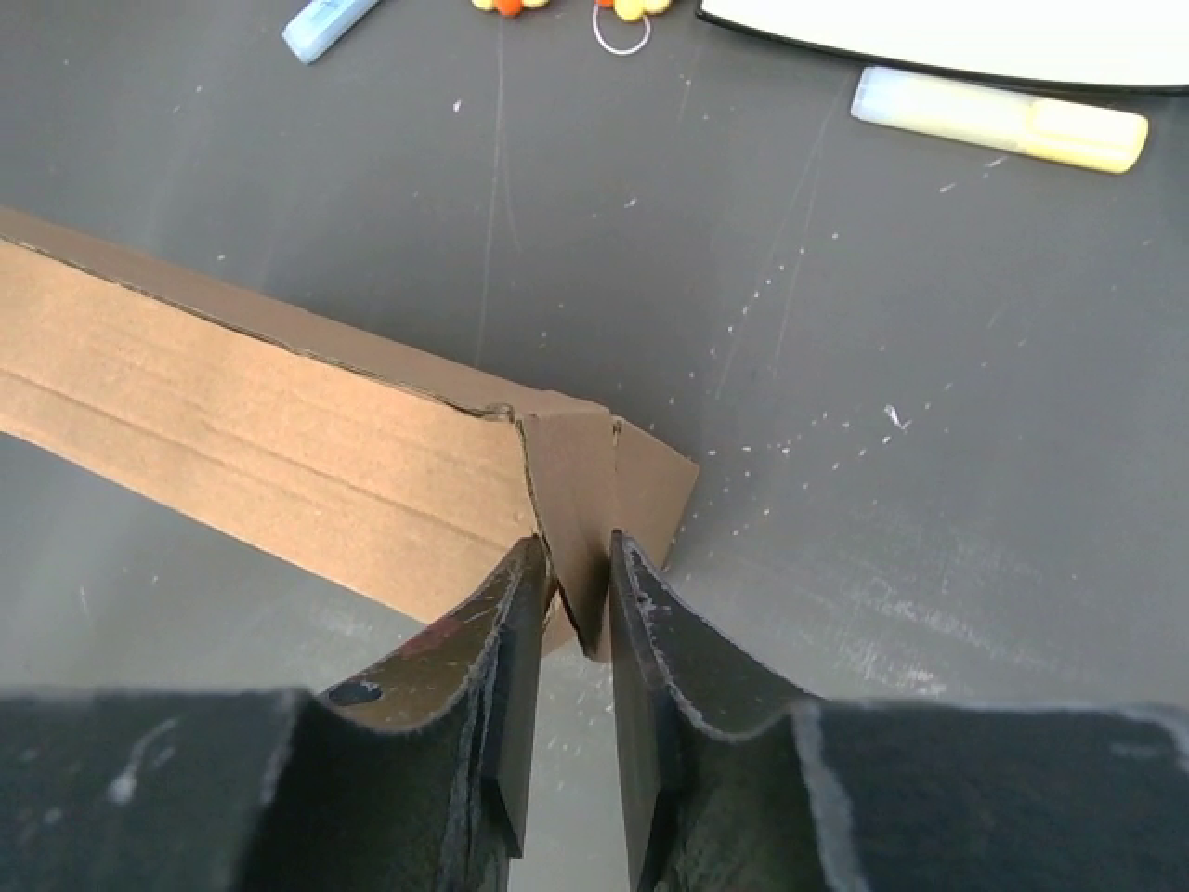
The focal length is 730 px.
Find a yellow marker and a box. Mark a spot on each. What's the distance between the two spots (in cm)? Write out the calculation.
Yellow marker: pixel (1074, 134), depth ≈ 30.0 cm
Box: pixel (378, 463), depth ≈ 17.2 cm
Gap across the image ≈ 28.5 cm
Depth gap = 30.0 − 17.2 = 12.8 cm
Distance = √(gap across the image² + depth gap²) = √(28.5² + 12.8²) = 31.2 cm
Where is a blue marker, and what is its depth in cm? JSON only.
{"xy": [307, 47], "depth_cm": 39.7}
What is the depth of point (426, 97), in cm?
38.9
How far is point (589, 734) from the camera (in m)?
0.340
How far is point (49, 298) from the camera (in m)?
0.201
